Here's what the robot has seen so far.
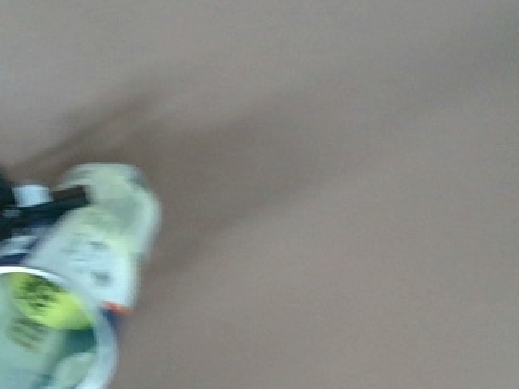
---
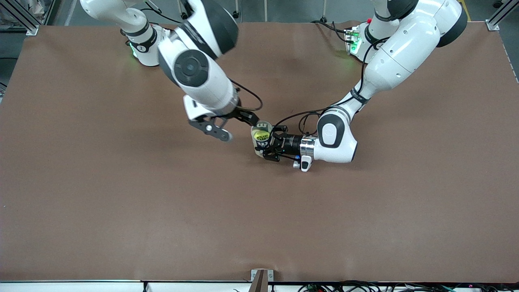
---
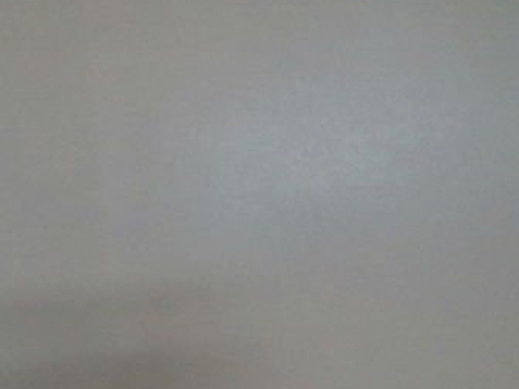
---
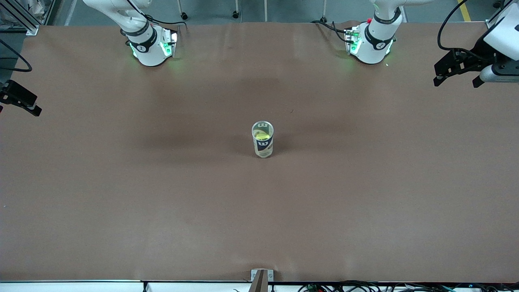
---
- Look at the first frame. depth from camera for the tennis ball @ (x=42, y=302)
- roughly 30.6 cm
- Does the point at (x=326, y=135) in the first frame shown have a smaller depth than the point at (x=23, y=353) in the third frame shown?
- yes
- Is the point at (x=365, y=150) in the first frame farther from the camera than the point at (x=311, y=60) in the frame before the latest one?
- no
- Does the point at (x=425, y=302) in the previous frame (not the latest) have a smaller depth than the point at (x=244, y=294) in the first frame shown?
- no
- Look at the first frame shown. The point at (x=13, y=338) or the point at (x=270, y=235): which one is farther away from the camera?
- the point at (x=270, y=235)
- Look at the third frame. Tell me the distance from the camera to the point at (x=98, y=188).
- roughly 63.9 cm
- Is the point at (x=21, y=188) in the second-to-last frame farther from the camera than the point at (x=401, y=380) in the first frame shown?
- yes
